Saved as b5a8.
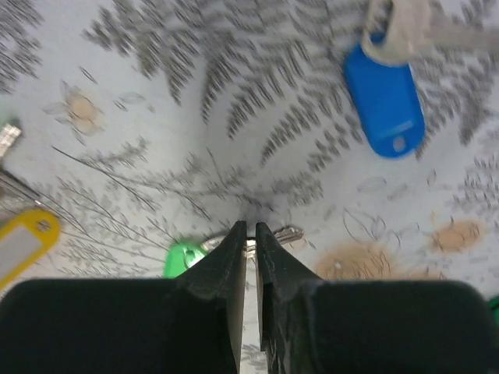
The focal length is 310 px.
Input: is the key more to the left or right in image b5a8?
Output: right
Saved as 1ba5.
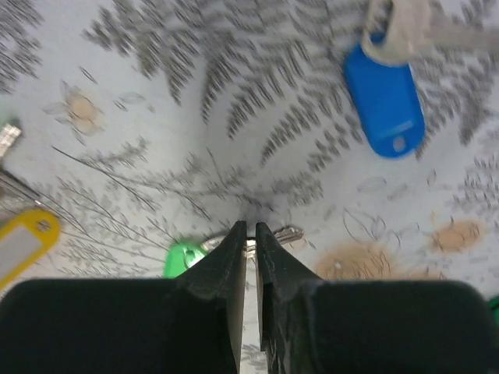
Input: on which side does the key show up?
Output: right
